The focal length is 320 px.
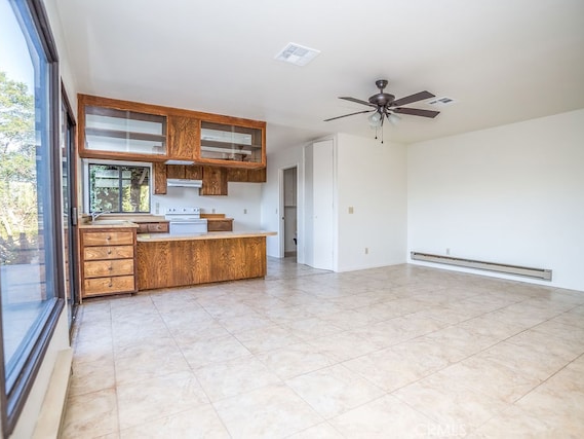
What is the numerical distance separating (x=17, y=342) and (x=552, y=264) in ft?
19.6

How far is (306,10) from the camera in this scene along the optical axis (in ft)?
7.39

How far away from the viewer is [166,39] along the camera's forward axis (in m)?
2.68

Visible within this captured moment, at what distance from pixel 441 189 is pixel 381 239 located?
1503 millimetres

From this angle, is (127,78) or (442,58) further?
(127,78)

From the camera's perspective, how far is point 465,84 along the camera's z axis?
3.50 meters

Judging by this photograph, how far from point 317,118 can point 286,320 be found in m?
3.08

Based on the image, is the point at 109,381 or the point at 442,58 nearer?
the point at 109,381

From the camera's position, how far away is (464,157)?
5.70 m

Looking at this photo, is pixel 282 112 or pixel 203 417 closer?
pixel 203 417

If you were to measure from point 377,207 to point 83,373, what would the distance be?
5307 mm

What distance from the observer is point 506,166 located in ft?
16.7

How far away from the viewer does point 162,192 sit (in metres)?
6.61

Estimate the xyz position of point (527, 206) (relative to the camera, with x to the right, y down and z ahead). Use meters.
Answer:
(3.68, -0.21, 4.87)

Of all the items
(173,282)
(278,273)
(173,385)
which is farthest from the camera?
(278,273)

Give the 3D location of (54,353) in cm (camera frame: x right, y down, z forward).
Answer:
(-139, 78, 190)

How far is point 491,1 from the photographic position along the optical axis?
6.99 feet

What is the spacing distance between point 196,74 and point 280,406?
3.13 m

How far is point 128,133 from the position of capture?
423 centimetres

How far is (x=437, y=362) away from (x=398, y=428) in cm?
87

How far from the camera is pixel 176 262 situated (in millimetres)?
4505

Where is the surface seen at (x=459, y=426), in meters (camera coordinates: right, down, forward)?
(0.88, 1.08, 1.64)

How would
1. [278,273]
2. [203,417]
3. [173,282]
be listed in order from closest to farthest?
[203,417], [173,282], [278,273]
